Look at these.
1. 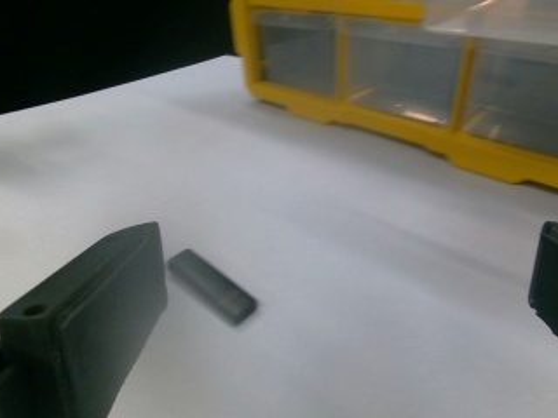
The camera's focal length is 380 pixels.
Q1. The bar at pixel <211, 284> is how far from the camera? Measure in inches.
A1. I'd estimate 8.3 inches.

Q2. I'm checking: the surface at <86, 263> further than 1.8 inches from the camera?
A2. Yes.

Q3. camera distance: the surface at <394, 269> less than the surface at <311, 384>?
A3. No.

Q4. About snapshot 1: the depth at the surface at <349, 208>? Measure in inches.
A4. Looks like 10.6 inches.

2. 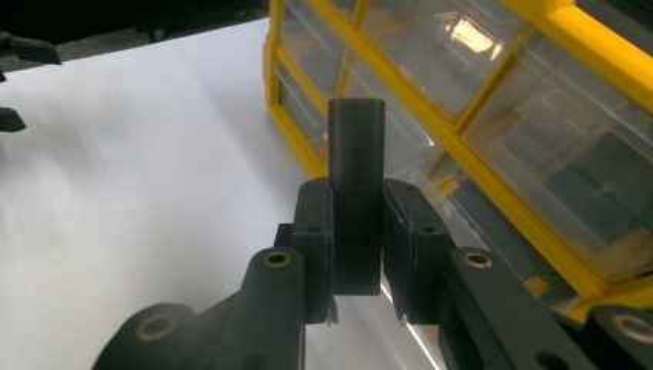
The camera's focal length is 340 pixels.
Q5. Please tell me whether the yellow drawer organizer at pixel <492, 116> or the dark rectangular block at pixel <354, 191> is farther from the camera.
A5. The yellow drawer organizer is deeper.

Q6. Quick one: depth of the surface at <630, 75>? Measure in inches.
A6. Roughly 5.1 inches.

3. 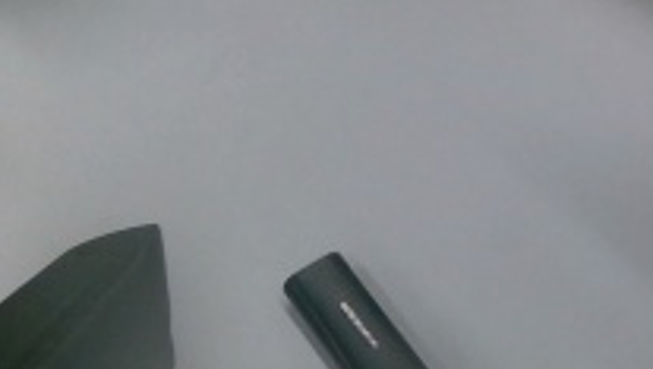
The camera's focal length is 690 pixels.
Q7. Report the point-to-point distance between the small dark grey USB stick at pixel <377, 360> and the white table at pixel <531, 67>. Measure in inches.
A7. That's roughly 5.0 inches.

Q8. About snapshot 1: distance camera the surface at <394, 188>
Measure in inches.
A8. About 11.2 inches from the camera.

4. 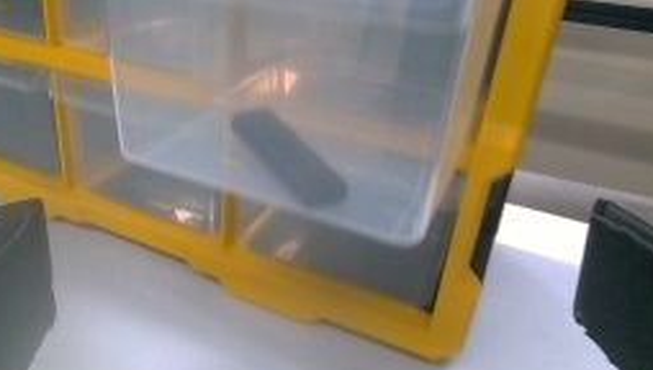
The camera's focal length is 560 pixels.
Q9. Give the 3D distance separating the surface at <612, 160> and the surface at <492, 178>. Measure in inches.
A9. Estimated: 53.1 inches.

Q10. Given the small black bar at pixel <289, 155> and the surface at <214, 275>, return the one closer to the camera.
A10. The small black bar at pixel <289, 155>, by the look of it.

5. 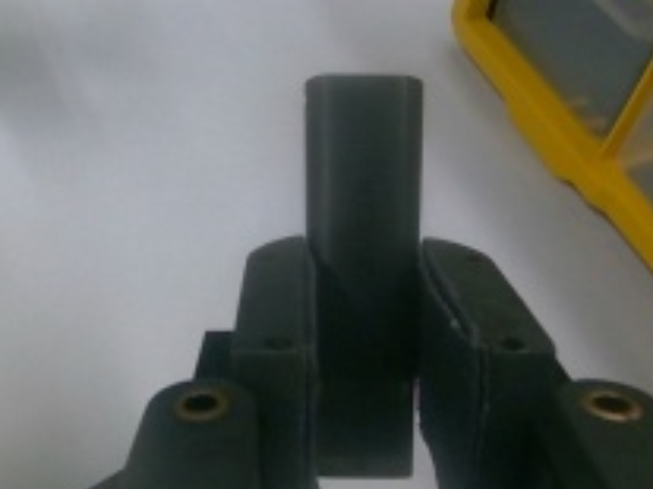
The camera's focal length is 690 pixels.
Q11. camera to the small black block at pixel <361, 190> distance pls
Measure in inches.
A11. About 3.7 inches.

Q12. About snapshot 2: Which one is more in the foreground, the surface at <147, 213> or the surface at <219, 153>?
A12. the surface at <147, 213>

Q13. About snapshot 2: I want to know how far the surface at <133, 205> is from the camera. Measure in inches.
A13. Its depth is about 15.3 inches.

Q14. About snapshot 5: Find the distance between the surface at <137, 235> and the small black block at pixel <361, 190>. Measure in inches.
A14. Around 9.9 inches.

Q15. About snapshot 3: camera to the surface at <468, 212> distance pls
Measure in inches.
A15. Looks like 7.9 inches.

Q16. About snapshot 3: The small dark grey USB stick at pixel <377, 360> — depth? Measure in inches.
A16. It's 6.5 inches away.

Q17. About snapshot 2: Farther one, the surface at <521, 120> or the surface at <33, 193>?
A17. The surface at <33, 193>, it's more distant.

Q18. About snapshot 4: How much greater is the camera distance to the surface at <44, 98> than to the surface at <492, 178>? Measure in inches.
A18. The gap is 3.8 inches.

